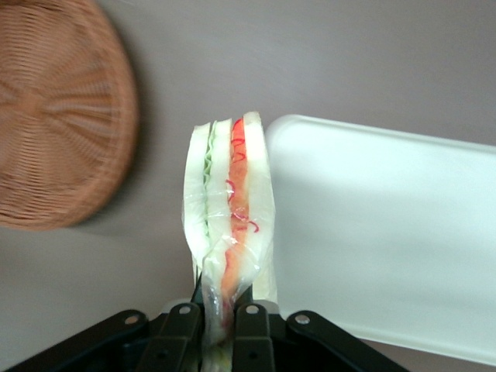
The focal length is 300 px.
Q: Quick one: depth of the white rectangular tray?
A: Approximately 36.5 centimetres
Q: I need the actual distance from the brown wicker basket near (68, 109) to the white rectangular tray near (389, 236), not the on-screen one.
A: Approximately 41.4 centimetres
